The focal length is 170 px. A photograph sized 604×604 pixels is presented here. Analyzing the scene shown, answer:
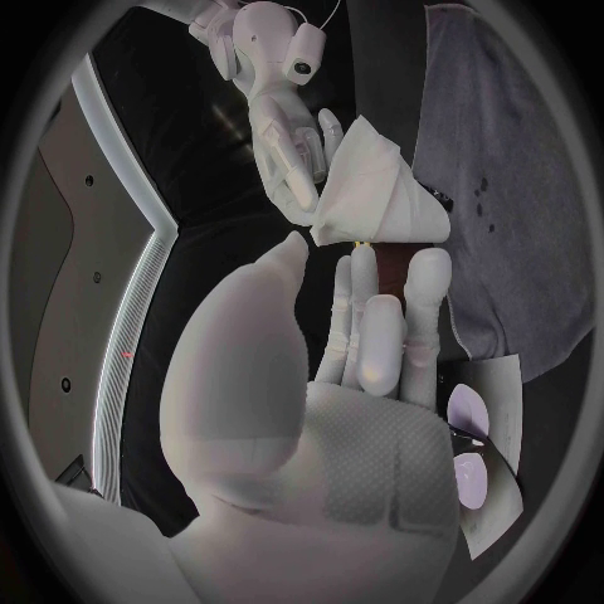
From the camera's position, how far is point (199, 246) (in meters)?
0.99

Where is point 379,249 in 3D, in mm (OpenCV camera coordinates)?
(108, -61, 228)

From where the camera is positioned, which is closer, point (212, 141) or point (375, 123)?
point (375, 123)

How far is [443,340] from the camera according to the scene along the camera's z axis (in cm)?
21.3

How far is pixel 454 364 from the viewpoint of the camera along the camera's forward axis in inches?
7.28

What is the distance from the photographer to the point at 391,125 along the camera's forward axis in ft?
0.85

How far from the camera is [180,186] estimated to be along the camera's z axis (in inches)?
35.72

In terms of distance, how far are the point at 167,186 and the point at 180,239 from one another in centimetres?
33.9

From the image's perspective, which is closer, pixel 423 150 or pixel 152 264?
pixel 423 150

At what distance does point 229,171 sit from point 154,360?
1059 millimetres

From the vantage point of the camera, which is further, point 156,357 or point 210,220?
point 210,220

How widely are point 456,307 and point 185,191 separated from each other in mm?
1436

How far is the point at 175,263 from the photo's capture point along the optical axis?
1.00 m

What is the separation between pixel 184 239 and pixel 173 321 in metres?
0.51

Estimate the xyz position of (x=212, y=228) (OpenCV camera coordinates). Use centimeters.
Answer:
(-62.5, -40.6, 102.4)

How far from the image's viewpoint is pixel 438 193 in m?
0.18

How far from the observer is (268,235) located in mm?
913
